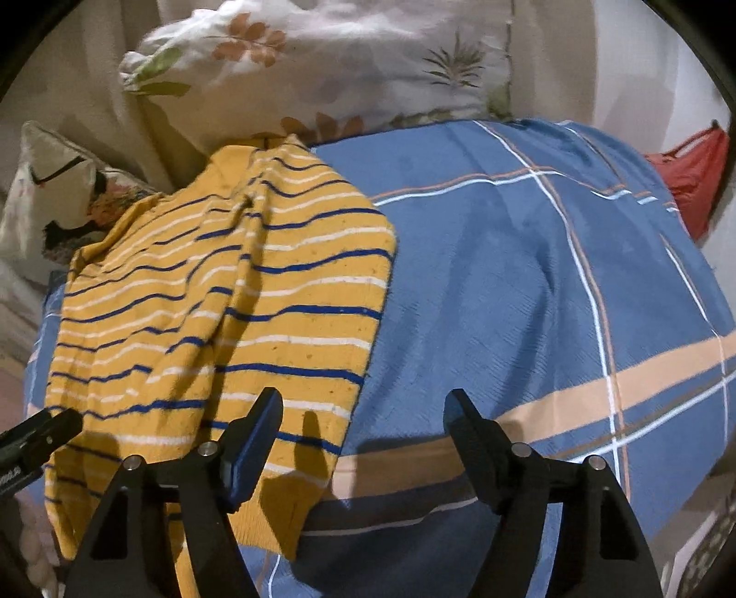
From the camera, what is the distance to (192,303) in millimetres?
192

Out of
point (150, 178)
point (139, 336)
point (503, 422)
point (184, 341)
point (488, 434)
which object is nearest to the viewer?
point (488, 434)

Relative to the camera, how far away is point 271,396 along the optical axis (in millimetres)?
97

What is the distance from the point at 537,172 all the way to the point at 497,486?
275 mm

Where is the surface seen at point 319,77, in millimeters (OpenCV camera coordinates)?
(-48, -262, 225)

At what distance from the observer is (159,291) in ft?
0.72

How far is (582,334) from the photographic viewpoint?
0.463ft

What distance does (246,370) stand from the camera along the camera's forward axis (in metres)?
0.17

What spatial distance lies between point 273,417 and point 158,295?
210 mm

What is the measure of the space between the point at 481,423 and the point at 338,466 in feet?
0.30

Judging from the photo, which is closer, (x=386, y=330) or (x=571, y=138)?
(x=386, y=330)

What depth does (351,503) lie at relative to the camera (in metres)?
0.13

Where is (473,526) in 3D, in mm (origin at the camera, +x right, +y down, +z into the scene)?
(55, 104, 104)

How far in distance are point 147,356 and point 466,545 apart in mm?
249

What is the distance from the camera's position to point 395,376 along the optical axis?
0.515 feet

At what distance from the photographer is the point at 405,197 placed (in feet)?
0.74

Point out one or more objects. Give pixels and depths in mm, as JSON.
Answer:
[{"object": "sheet", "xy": [529, 275], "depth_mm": 168}]

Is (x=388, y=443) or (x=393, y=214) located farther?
(x=393, y=214)
